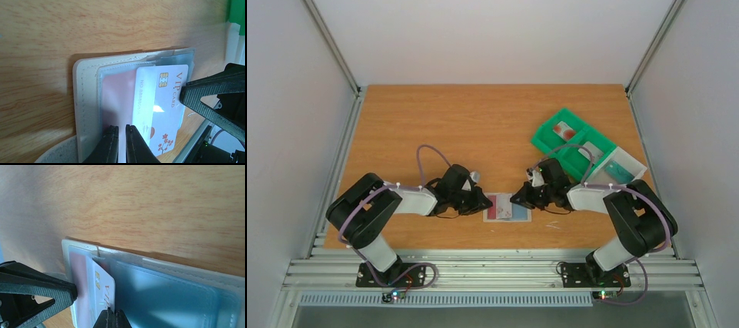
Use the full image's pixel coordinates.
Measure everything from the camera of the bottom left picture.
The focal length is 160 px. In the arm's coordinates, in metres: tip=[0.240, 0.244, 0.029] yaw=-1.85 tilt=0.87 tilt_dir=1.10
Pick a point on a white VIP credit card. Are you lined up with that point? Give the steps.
White VIP credit card: at (103, 282)
Spot straight below the gripper: (133, 306)
Error right in the picture ≈ -0.022 m
Error up in the picture ≈ 0.012 m
Picture right, in the arm's axes = (cos(yaw), sin(yaw)) = (cos(-1.85), sin(-1.85)) = (-0.276, -0.961)
Picture up, in the arm's axes = (-sin(yaw), cos(yaw)) = (0.961, -0.276)
Move = error right × picture right + error up × picture up = -0.022 × (-0.276, -0.961) + 0.012 × (0.961, -0.276) = (0.018, 0.018) m
Target = tip + move = (0.240, 0.244) + (0.018, 0.018) = (0.258, 0.262) m
Distance to move = √(0.018² + 0.018²) = 0.025 m
Lined up (within 0.02 m)? 0.025 ≥ 0.02, so no
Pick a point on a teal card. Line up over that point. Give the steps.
Teal card: at (166, 306)
Spot straight below the gripper: (133, 306)
Error right in the picture ≈ 0.024 m
Error up in the picture ≈ 0.011 m
Picture right, in the arm's axes = (cos(yaw), sin(yaw)) = (cos(-1.85), sin(-1.85)) = (-0.276, -0.961)
Picture up, in the arm's axes = (-sin(yaw), cos(yaw)) = (0.961, -0.276)
Move = error right × picture right + error up × picture up = 0.024 × (-0.276, -0.961) + 0.011 × (0.961, -0.276) = (0.004, -0.026) m
Target = tip + move = (0.240, 0.244) + (0.004, -0.026) = (0.244, 0.218) m
Distance to move = √(0.004² + (-0.026)²) = 0.026 m
Lined up to begin with (within 0.02 m)? 0.026 ≥ 0.02, so no
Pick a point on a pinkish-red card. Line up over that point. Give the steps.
Pinkish-red card: at (79, 274)
Spot straight below the gripper: (133, 306)
Error right in the picture ≈ -0.063 m
Error up in the picture ≈ 0.005 m
Picture right, in the arm's axes = (cos(yaw), sin(yaw)) = (cos(-1.85), sin(-1.85)) = (-0.276, -0.961)
Picture up, in the arm's axes = (-sin(yaw), cos(yaw)) = (0.961, -0.276)
Move = error right × picture right + error up × picture up = -0.063 × (-0.276, -0.961) + 0.005 × (0.961, -0.276) = (0.022, 0.059) m
Target = tip + move = (0.240, 0.244) + (0.022, 0.059) = (0.262, 0.303) m
Distance to move = √(0.022² + 0.059²) = 0.063 m
Lined up to begin with (within 0.02 m)? 0.063 ≥ 0.02, so no
